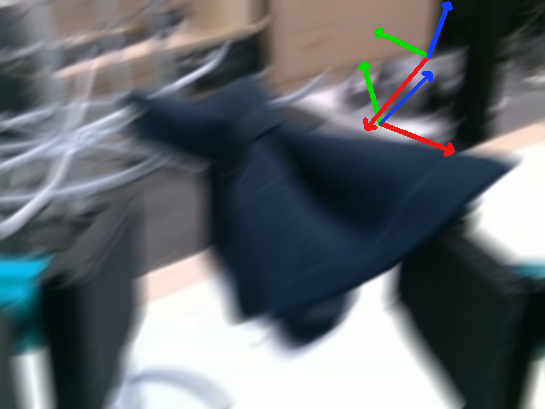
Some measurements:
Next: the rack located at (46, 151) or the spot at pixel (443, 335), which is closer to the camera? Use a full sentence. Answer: Of the two, the rack located at (46, 151) and the spot at pixel (443, 335), the one nearest the camera is the spot at pixel (443, 335).
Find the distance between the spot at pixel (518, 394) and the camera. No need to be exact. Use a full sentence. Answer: The distance from the camera to the spot at pixel (518, 394) comes out to 0.07 m.
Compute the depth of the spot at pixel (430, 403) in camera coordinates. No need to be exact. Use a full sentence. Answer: The depth of the spot at pixel (430, 403) is 0.32 m.
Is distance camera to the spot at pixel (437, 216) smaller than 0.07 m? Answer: No
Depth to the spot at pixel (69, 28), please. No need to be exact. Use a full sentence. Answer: From where the picture was taken, the spot at pixel (69, 28) is about 2.14 m away.
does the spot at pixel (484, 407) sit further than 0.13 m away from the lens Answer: No
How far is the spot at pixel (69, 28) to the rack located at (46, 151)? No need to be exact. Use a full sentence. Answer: The spot at pixel (69, 28) and the rack located at (46, 151) are 2.26 m apart.
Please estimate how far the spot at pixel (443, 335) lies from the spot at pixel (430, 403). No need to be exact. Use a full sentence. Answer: The direct distance between the spot at pixel (443, 335) and the spot at pixel (430, 403) works out to 0.27 m.
